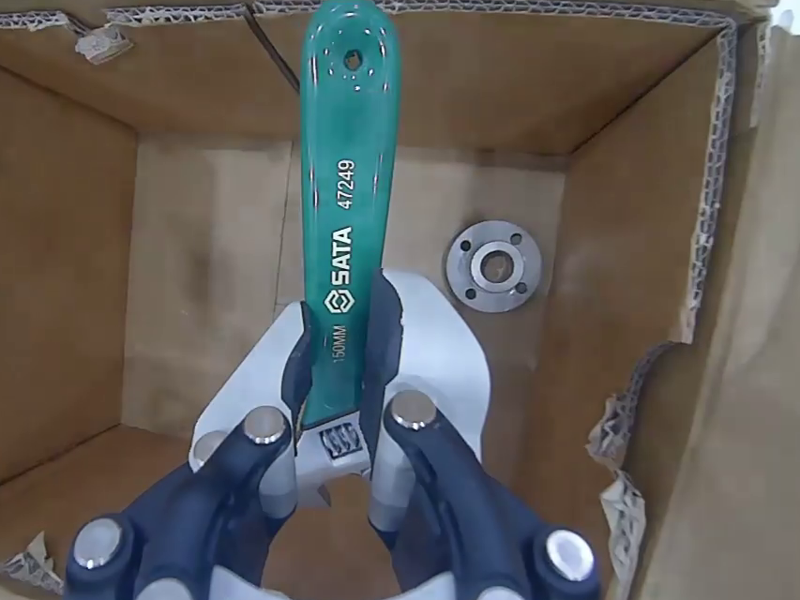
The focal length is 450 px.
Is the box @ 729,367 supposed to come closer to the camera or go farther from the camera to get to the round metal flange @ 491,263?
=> farther
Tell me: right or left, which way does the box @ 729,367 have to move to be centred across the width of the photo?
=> left
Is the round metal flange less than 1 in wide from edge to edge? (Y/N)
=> N
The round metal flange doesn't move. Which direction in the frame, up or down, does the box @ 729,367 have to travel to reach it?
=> up
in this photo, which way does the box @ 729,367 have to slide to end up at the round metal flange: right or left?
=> left
